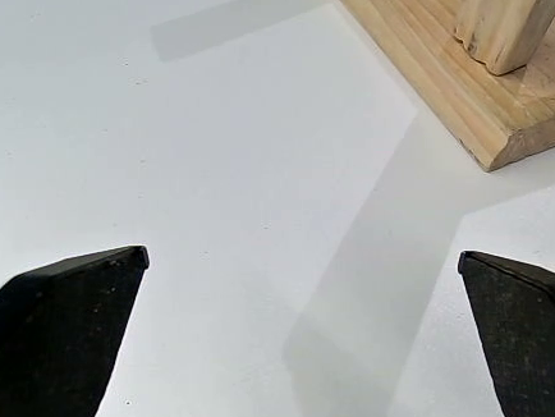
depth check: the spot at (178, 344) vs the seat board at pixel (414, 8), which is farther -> Between the spot at (178, 344) and the seat board at pixel (414, 8), the object deeper in the scene is the seat board at pixel (414, 8).
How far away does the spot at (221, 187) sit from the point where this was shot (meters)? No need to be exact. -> Measured from the camera, the spot at (221, 187) is 0.20 m away.
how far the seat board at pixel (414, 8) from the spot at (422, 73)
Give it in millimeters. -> The actual distance between the seat board at pixel (414, 8) and the spot at (422, 73) is close to 38 mm.
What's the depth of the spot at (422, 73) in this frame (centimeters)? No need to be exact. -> Along the camera's viewing axis, the spot at (422, 73) is 20 cm out.
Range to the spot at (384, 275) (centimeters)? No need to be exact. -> The depth of the spot at (384, 275) is 16 cm.
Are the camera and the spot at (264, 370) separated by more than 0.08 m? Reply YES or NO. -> YES
